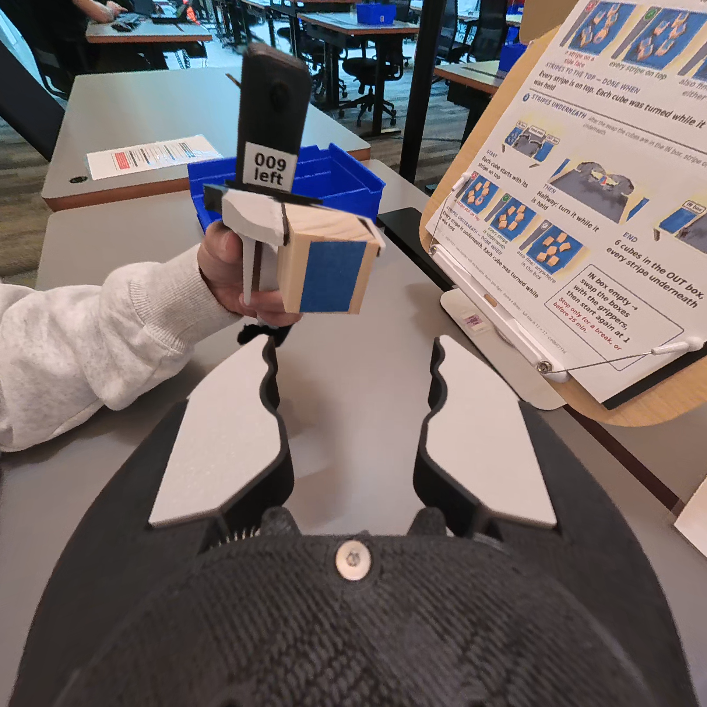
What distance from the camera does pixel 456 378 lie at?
0.323ft

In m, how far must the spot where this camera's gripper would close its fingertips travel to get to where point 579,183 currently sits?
0.275

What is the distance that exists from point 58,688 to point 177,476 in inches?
1.27

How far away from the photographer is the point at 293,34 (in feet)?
11.865

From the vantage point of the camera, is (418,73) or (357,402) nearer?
(357,402)

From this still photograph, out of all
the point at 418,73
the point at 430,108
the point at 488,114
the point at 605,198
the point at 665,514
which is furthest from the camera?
the point at 430,108

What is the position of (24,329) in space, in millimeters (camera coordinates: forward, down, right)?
(264, -21, -294)

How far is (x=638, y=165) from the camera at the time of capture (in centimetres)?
23.4

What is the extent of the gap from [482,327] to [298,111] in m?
0.340

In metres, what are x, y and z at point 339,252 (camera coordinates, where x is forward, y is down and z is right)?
(0.130, -0.045, -0.006)

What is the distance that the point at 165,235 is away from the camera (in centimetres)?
55.9

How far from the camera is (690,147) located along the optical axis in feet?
0.694

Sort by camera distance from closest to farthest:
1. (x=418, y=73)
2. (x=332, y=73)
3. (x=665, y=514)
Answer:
(x=665, y=514)
(x=418, y=73)
(x=332, y=73)

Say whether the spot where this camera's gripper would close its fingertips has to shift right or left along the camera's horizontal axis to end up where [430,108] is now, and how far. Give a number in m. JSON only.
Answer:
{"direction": "right", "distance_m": 0.963}

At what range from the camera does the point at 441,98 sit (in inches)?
158.53

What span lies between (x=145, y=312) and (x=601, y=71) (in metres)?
0.444

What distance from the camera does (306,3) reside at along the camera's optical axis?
10.497 feet

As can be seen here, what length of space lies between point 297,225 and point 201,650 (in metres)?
0.128

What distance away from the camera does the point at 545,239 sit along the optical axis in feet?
0.935

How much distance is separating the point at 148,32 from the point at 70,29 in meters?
0.595

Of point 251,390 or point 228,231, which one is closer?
point 251,390

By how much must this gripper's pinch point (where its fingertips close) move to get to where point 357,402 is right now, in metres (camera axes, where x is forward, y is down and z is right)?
(0.212, 0.066, 0.005)

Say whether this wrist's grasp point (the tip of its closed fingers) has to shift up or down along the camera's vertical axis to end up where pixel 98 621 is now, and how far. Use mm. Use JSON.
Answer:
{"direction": "down", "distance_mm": 49}

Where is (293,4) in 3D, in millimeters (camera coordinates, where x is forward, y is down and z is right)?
(3257, -3831, -657)

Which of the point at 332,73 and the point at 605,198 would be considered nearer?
the point at 605,198

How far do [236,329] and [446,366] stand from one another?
0.375 meters

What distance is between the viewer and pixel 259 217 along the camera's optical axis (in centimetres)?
13.1
